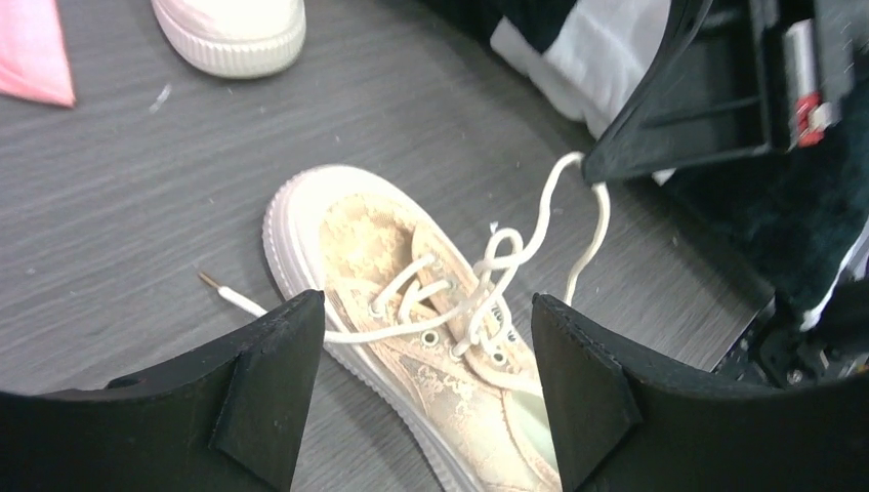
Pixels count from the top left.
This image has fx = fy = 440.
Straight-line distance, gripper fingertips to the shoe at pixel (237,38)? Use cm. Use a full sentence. The shoe at pixel (237,38) is located 22.8 centimetres from the end effector's fingertips.
